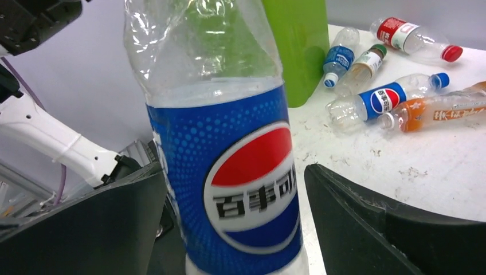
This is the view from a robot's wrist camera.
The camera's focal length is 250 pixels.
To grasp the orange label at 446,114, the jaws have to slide right.
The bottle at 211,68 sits 7.9 cm from the gripper's fingertips.
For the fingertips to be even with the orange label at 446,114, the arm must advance 21.5 cm.
